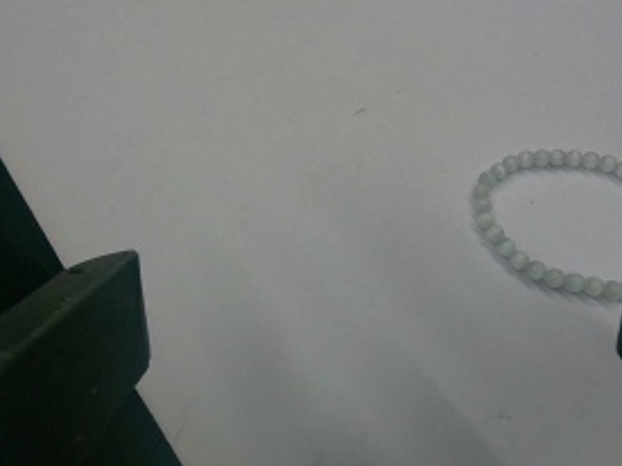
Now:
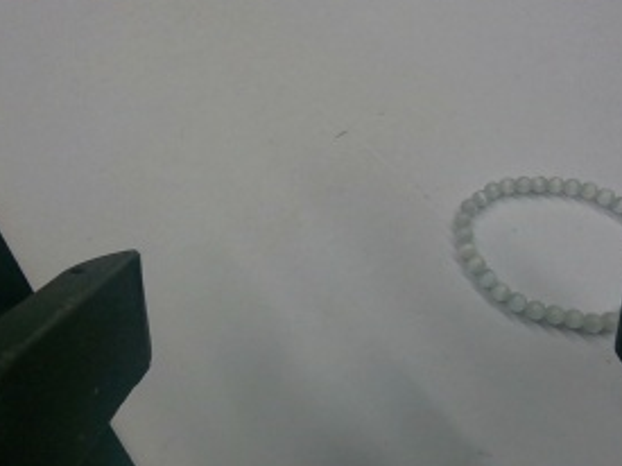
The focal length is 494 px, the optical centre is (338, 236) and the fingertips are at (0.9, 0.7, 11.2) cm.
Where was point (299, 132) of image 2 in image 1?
[318, 109]
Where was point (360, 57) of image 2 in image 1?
[378, 39]
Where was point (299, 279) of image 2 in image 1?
[317, 250]
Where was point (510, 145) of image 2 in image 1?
[527, 121]
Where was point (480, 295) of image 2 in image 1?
[498, 263]
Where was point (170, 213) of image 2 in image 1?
[192, 188]
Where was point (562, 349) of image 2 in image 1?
[580, 316]
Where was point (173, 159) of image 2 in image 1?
[194, 136]
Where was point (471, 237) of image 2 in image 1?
[489, 207]
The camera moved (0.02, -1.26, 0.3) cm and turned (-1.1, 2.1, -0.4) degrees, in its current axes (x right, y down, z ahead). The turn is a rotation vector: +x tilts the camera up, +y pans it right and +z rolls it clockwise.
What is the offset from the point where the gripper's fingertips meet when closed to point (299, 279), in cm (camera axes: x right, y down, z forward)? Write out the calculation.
Same point in image 1: (317, 250)
Lens distortion: small
Corrected for the turn = (317, 250) rotated by (1.1, -2.1, 0.4) degrees = (299, 240)
Disparity in y = 240 − 279 = -39 px
Pixels from centre = 240 − 236 = 4 px
Depth = (focal length × move down − pixels from centre × move ahead) ÷ disparity = (494 × (-1.26) − 4 × 0.3) ÷ (-39) = (-622.44 − 1.2) ÷ (-39) = -623.64 ÷ (-39) = 16.0 cm
Right of the camera = (x − centre x) × depth ÷ focal length = (299 − 338) × 16.0 ÷ 494 = -1.3 cm
Down from the camera = (y − centre y) × depth ÷ focal length = (279 − 236) × 16.0 ÷ 494 = 1.4 cm
Offset = (right, down, depth) − fingertips = (-1.3, 1.4, 16.0) − (0.9, 0.7, 11.2) = (-2.2, 0.7, 4.8) cm
Between the fingers? no
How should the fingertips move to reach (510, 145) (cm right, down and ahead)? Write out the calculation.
Same point in image 1: (527, 121)
Lens distortion: small
Corrected for the turn = (527, 121) rotated by (1.1, -2.1, 0.4) degrees = (508, 114)
Disparity in y = 114 − 145 = -31 px
Pixels from centre = 114 − 236 = -122 px
Depth = (focal length × move down − pixels from centre × move ahead) ÷ disparity = (494 × (-1.26) − (-122) × 0.3) ÷ (-31) = (-622.44 − (-36.6)) ÷ (-31) = -585.84 ÷ (-31) = 18.9 cm
Right of the camera = (x − centre x) × depth ÷ focal length = (510 − 338) × 18.9 ÷ 494 = 6.6 cm
Down from the camera = (y − centre y) × depth ÷ focal length = (145 − 236) × 18.9 ÷ 494 = -3.5 cm
Offset = (right, down, depth) − fingertips = (6.6, -3.5, 18.9) − (0.9, 0.7, 11.2) = (5.7, -4.2, 7.7) cm
Between the fingers? no
